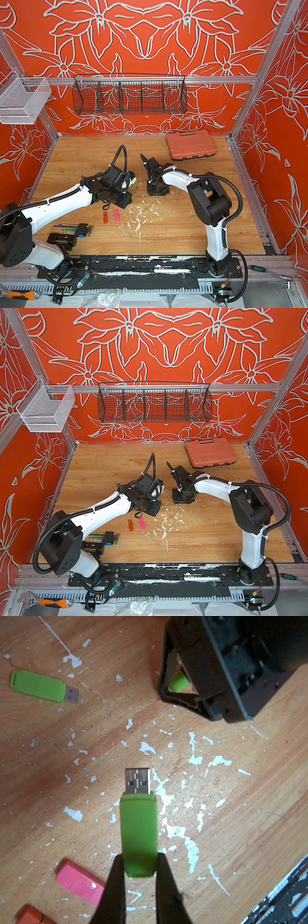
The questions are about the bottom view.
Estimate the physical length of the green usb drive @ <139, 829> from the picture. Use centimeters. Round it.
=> 5 centimeters
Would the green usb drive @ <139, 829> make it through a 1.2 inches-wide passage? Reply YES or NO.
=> YES
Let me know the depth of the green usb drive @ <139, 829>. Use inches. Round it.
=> 3 inches
